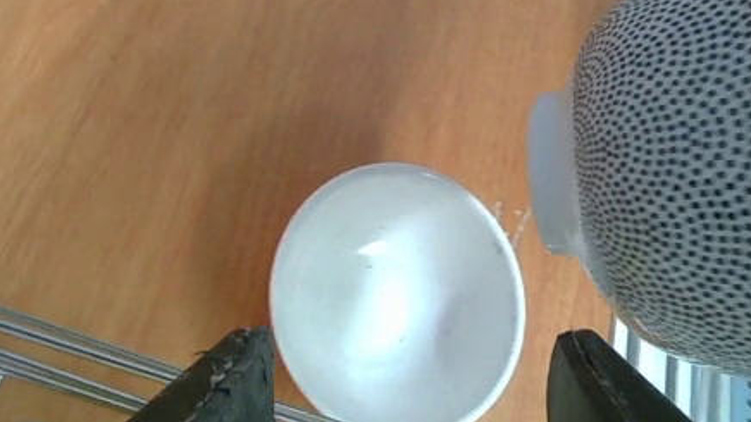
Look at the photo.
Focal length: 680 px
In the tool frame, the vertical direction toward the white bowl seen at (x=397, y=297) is down.
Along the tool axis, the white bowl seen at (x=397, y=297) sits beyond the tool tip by 7.5 inches.
